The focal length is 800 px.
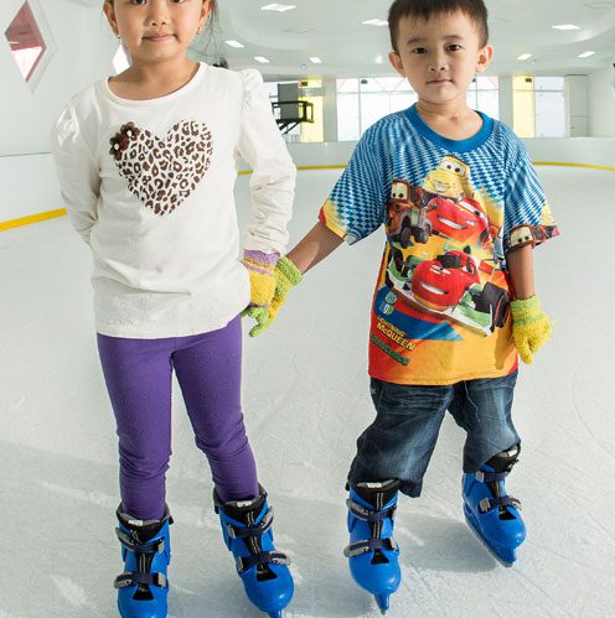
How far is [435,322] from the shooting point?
1.26 metres

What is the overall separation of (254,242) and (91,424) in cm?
112

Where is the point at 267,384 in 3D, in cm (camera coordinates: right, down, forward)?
(-12, 23, 247)

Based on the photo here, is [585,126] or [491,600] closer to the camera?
[491,600]

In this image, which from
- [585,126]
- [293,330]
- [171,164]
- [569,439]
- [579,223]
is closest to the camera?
[171,164]

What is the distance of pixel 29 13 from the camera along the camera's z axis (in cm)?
903

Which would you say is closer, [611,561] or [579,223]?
[611,561]

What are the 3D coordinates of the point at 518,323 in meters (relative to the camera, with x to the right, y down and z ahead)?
(0.35, 0.02, 1.31)

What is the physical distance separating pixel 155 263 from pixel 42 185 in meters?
8.03

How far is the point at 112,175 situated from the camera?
1.17m

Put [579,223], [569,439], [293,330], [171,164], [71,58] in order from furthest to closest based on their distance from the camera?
[71,58] → [579,223] → [293,330] → [569,439] → [171,164]

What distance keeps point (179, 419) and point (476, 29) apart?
1373mm

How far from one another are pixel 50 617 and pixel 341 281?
2.96 metres

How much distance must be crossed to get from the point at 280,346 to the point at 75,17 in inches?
334

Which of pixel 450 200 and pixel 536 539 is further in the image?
pixel 536 539

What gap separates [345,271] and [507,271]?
3.12m

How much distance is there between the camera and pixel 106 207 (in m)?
1.21

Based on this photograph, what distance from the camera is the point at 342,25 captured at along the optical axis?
1412 centimetres

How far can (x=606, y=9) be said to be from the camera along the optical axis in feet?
43.4

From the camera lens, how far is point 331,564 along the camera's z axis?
1.47m

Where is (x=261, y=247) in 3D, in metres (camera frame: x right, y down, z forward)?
(-0.07, -0.10, 1.27)

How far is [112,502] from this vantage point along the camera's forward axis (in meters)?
1.73

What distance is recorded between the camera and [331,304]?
3.61 m
